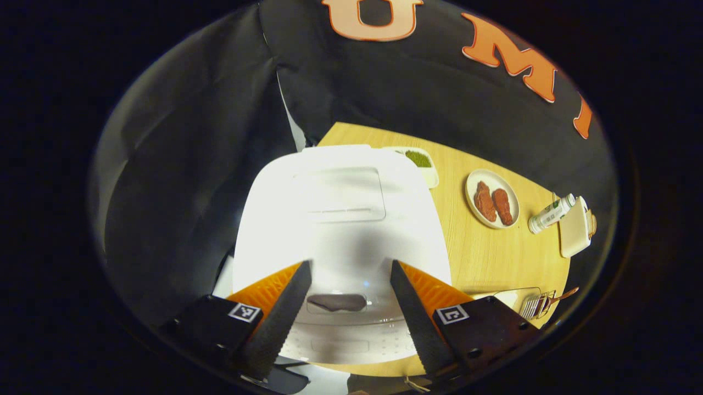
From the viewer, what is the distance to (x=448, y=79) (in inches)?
13.69

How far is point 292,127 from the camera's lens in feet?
2.700

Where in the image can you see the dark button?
[336, 302]

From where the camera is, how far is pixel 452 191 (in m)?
0.429

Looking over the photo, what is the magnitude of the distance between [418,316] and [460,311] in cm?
2.7

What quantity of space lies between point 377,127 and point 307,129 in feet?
1.270

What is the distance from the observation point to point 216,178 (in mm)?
502

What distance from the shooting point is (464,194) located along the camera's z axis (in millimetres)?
422

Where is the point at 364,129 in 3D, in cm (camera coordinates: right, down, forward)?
(4.4, -28.5, 58.3)

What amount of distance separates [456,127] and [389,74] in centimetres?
30.9

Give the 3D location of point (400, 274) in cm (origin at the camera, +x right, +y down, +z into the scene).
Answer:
(4.1, 7.2, 13.3)

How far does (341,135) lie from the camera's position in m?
0.568

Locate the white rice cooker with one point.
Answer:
[340,220]

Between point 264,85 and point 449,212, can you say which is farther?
point 264,85

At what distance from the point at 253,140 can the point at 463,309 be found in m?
0.806

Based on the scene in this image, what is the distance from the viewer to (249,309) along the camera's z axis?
0.065m

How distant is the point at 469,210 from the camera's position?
39.3 cm

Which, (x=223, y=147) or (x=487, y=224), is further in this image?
(x=223, y=147)

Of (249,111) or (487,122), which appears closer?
(487,122)
